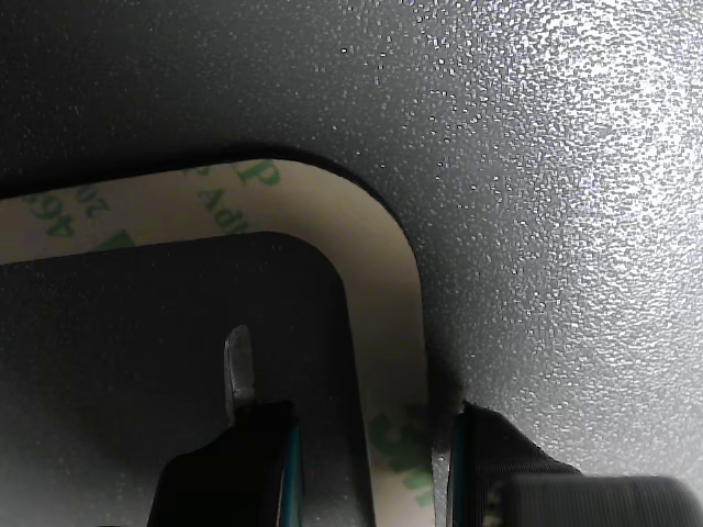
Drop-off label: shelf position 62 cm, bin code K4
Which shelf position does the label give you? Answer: 62 cm
Work out how far the spot at <548, 165> is from the camera's viewpoint. Tell me briefly. Answer: 11.2 cm from the camera.
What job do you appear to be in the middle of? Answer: Gripping or placing an adhesive-backed strip
So how far away from us is the surface at <102, 113> in this picture? Tell me briefly. Answer: Approximately 10.5 cm.
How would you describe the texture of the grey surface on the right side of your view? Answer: It has a fine, pebbly texture that glitters where the light hits it.
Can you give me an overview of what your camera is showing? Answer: A pale strip with green printing curves around a rounded corner, and your dark gripper jaws are at the bottom of the view on either side of its lower end. The surface around it is grey and textured, with a bright glare on the right and darker areas on the left.
